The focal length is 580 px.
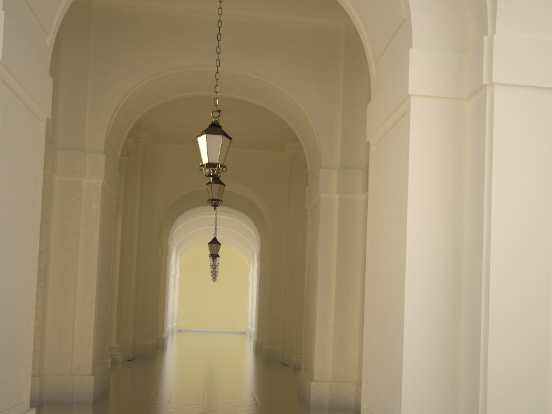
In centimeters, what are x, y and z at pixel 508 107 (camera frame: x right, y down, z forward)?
(200, -84, 509)

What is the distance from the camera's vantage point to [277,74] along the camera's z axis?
10.1 metres

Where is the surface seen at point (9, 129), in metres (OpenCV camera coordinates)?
(-2.40, -0.68, 5.35)

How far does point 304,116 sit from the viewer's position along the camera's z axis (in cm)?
1039

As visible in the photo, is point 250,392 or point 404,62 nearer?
point 404,62

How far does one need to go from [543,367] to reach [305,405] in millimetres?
5336

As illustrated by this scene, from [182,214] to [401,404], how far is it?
1850 cm

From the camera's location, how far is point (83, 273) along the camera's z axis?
9200 millimetres

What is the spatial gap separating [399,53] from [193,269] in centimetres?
3945

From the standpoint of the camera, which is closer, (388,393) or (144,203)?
(388,393)

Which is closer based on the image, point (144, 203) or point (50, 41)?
point (50, 41)

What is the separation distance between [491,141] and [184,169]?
14.1m

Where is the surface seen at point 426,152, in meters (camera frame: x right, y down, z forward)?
(1.37, -0.48, 5.37)

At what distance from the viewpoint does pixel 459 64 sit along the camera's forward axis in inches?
217

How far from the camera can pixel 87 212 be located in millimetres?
9388

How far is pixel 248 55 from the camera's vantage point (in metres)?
10.1

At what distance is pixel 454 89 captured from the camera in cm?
546

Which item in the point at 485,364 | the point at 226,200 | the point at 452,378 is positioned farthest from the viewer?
the point at 226,200

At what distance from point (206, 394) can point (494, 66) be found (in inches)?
294

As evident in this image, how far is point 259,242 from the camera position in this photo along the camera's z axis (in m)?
23.5

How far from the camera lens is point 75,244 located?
9176mm

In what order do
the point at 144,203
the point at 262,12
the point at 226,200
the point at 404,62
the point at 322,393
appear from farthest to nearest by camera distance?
the point at 226,200 → the point at 144,203 → the point at 262,12 → the point at 322,393 → the point at 404,62

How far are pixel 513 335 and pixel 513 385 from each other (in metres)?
0.42
